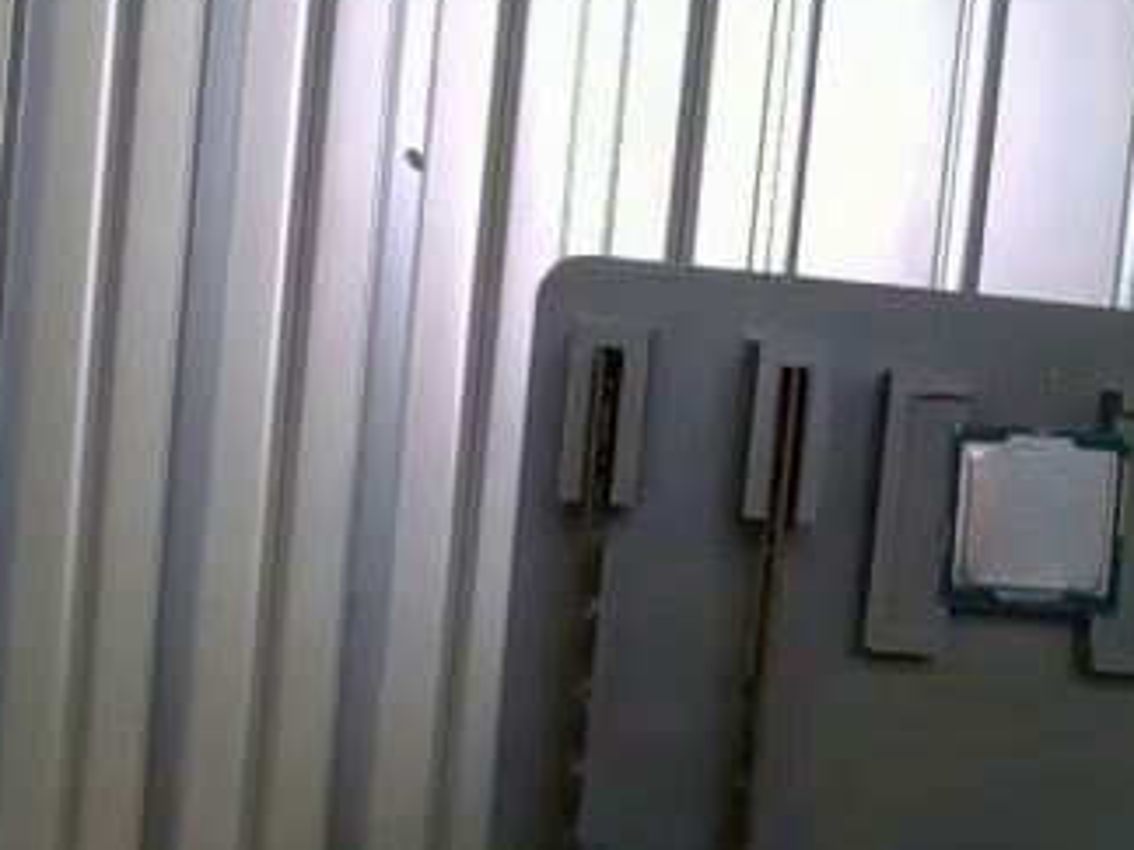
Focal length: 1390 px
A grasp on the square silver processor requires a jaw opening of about 0.03 m.
